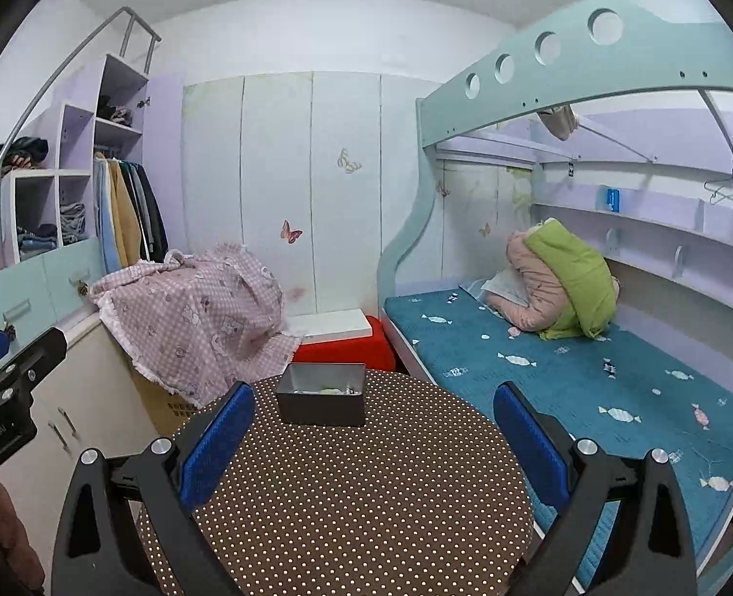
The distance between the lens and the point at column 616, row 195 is 1.120 meters.
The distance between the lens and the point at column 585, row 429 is 0.665 meters.
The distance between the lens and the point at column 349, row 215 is 1.662 meters.
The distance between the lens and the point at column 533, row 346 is 1.193 meters.
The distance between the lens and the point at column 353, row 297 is 1.819 meters.
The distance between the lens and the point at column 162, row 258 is 1.279 meters.
